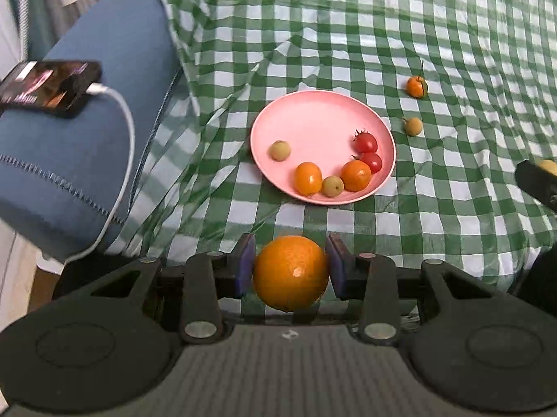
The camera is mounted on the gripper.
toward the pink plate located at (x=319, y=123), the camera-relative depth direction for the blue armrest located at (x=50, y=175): farther
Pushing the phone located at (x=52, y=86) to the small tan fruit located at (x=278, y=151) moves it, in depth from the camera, farther
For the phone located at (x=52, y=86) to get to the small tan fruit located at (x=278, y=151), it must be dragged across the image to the right.
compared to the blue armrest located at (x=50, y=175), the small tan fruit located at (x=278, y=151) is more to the right in this shot.
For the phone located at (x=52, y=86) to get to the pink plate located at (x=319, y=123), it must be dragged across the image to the right.
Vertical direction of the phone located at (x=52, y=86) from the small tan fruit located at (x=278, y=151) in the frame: up
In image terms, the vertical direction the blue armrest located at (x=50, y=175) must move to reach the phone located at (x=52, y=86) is up.
